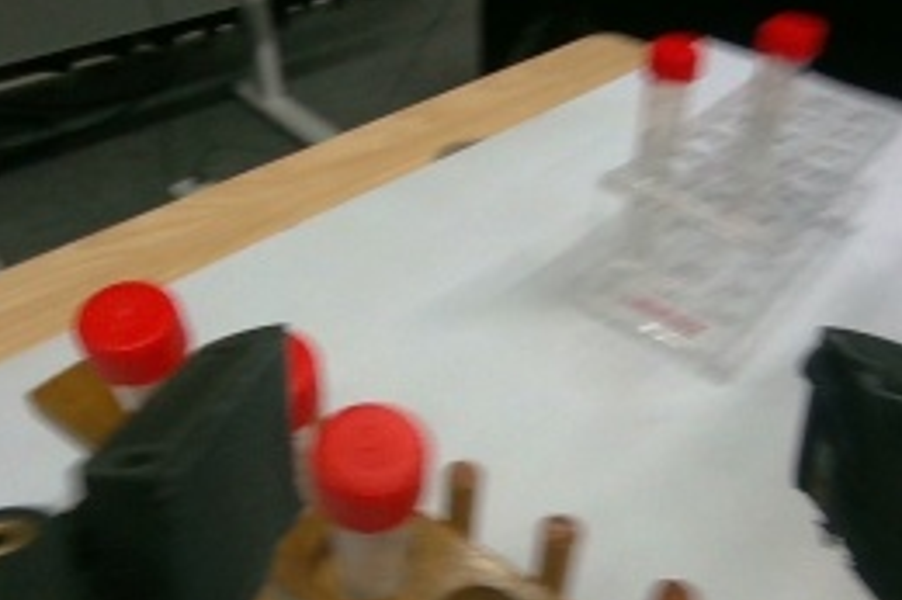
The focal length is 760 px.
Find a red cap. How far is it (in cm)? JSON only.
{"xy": [369, 445], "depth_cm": 13.0}
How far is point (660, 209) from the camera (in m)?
0.31
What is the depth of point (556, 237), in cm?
40.8
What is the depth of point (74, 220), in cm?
148.0
